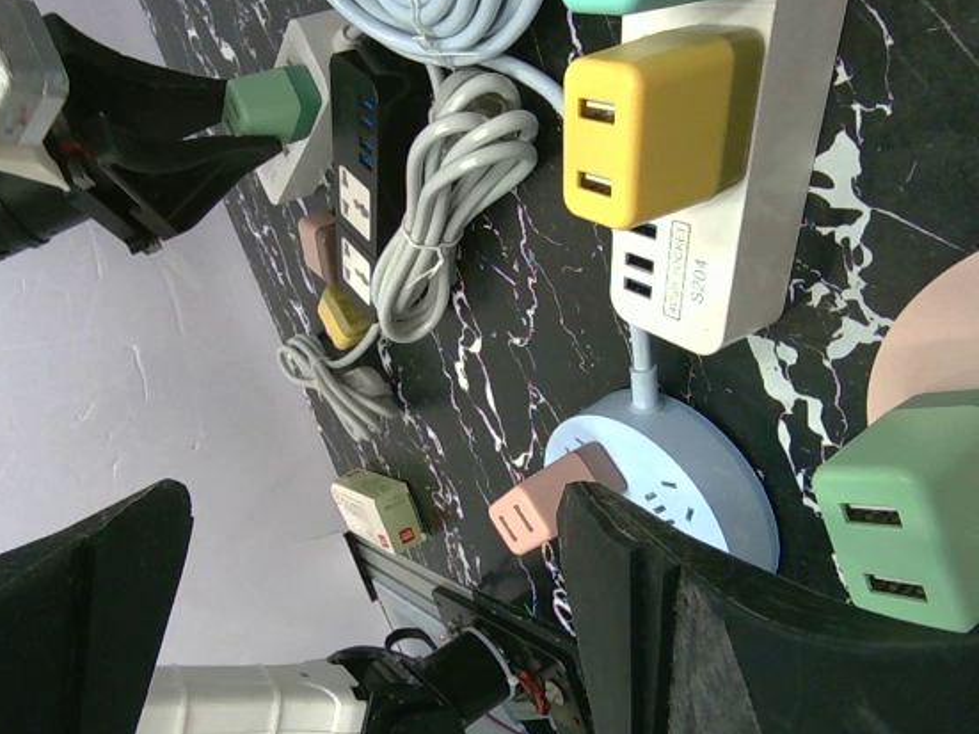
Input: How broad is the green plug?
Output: 3.3 cm
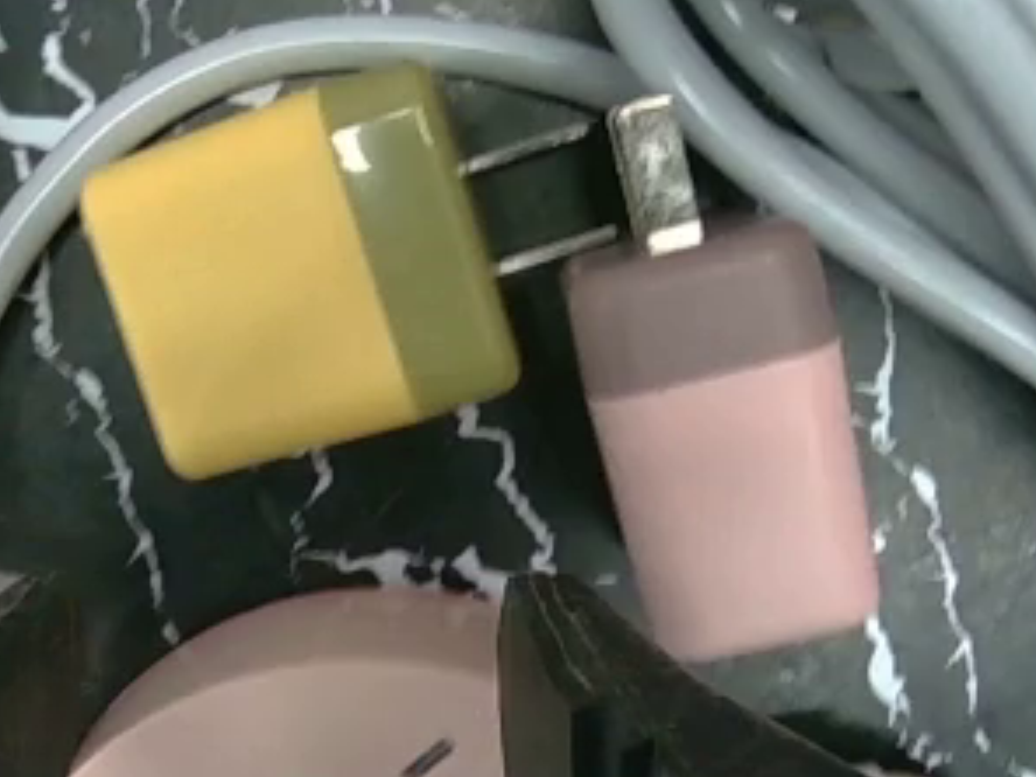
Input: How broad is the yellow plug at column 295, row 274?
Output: 4.4 cm
